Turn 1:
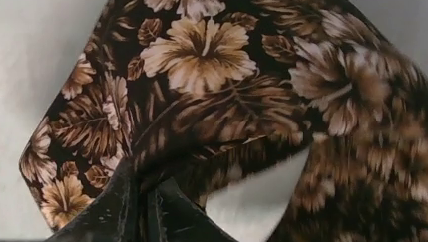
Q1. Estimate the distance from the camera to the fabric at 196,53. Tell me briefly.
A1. I'd say 4.7 inches.

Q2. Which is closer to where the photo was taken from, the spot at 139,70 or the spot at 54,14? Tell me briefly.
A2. The spot at 139,70 is the nearer one.

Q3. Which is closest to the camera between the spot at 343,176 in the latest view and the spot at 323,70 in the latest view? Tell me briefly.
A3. That's the spot at 323,70 in the latest view.

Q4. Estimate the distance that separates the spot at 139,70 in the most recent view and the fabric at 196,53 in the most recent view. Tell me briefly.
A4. They're about 0.7 inches apart.

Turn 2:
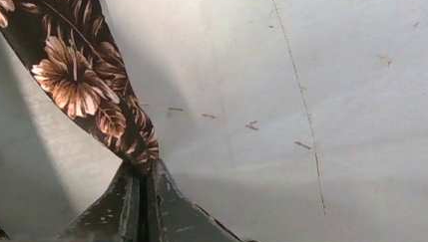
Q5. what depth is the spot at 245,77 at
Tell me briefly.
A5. About 5.6 inches.

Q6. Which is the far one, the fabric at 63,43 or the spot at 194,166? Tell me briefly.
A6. The spot at 194,166 is more distant.

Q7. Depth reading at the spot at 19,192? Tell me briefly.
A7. The depth is 5.8 inches.

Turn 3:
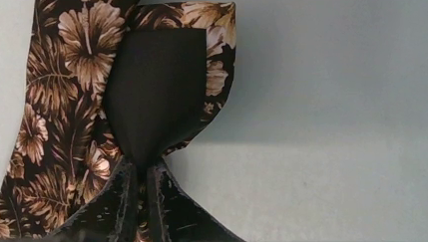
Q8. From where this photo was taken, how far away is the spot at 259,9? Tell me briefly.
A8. Its depth is about 5.4 inches.

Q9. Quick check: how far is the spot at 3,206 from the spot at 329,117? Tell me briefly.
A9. Close to 5.2 inches.

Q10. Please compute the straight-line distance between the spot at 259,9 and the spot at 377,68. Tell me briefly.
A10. approx 1.5 inches

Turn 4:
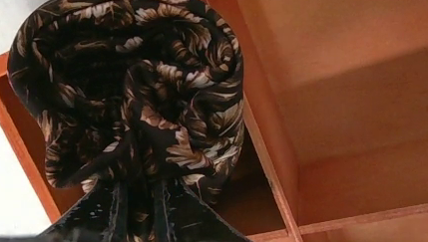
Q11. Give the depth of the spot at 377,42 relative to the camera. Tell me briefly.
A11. The spot at 377,42 sits about 6.4 inches away.

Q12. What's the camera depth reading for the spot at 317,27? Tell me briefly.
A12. 6.4 inches.

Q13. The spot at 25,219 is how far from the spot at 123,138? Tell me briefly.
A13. That's roughly 5.7 inches.

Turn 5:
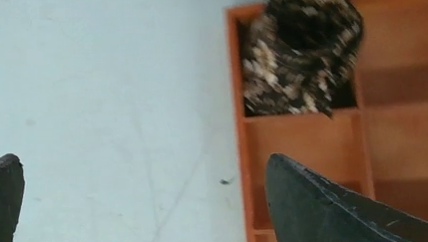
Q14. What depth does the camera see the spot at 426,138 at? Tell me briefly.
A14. That's 14.1 inches.

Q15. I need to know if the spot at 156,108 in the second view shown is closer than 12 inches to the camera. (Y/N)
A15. Y

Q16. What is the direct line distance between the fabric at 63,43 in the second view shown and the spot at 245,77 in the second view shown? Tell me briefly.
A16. I'd say 2.3 inches.

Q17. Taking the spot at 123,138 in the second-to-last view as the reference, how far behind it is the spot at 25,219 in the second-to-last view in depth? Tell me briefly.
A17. I'd say 4.3 inches.

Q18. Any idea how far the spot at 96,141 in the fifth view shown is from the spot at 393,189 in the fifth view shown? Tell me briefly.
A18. That's roughly 10.1 inches.

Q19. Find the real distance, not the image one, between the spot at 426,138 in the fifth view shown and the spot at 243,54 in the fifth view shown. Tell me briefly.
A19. About 6.1 inches apart.

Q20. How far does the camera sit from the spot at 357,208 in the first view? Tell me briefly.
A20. I'd estimate 8.5 inches.

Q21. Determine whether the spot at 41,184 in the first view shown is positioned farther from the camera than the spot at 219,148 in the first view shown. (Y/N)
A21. Y

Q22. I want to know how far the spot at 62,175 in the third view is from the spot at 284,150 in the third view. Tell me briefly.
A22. approx 3.1 inches

